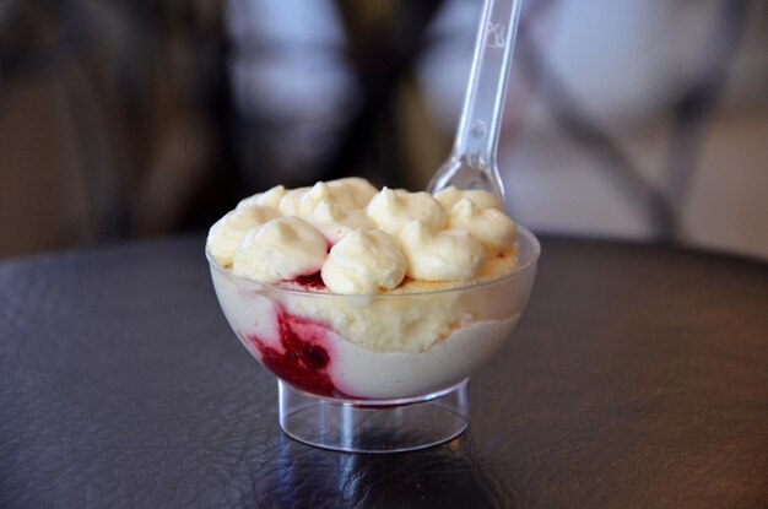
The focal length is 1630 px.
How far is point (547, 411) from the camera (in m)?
0.41
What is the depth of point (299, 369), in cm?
38.2
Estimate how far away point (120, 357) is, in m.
0.45
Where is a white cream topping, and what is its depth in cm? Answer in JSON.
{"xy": [364, 211], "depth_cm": 39.7}
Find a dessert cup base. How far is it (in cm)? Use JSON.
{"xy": [373, 420], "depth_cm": 39.7}
